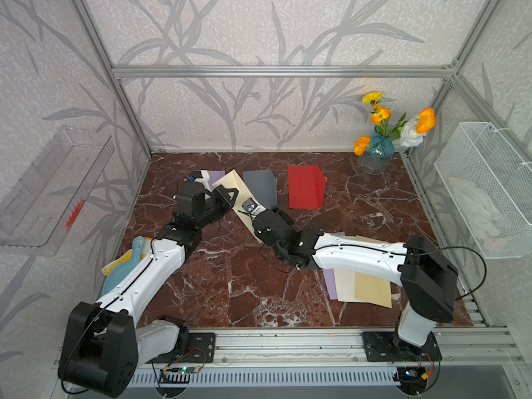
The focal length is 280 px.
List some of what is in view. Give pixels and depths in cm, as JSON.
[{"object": "red envelope", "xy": [307, 183], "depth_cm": 112.3}, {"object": "pale yellow envelope", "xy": [230, 181], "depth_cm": 84.6}, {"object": "grey envelope with gold seal", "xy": [262, 184], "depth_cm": 112.0}, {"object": "lilac envelope with gold seal", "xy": [212, 179], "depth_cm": 79.1}, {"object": "horizontal aluminium frame bar", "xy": [119, 73], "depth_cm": 95.0}, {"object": "tan kraft envelope", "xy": [378, 290], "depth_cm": 84.9}]
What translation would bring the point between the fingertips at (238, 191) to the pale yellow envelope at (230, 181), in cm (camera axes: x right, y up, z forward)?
-2.6, 3.0, 2.0
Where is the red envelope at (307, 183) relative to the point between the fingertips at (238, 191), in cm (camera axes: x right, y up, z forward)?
24.8, 1.4, 29.8
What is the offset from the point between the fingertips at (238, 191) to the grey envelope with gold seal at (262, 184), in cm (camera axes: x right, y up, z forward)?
6.6, 1.0, 29.5
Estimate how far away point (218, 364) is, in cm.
73.5
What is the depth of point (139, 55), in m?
0.93
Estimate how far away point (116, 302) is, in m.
0.43
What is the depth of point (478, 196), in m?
0.80
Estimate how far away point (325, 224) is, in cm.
100.3
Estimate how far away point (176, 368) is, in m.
0.72
